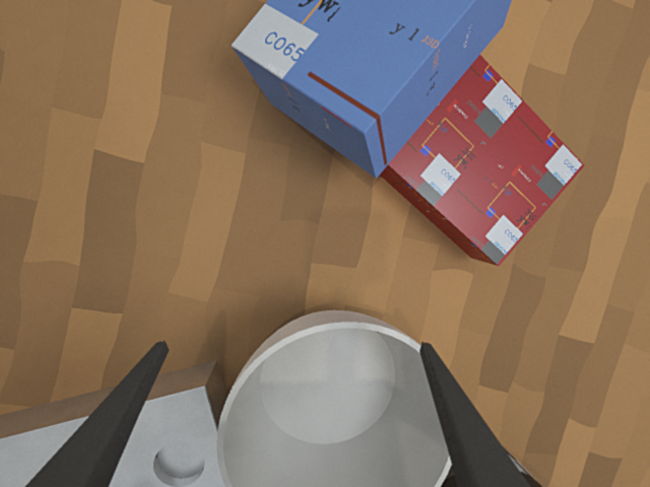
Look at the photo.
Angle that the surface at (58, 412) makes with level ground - 90 degrees
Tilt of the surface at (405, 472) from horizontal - 80 degrees
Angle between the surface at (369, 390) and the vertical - 90 degrees
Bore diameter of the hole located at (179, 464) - 2.7 cm
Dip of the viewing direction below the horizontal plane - 81 degrees
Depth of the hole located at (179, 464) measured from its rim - 0.5 cm
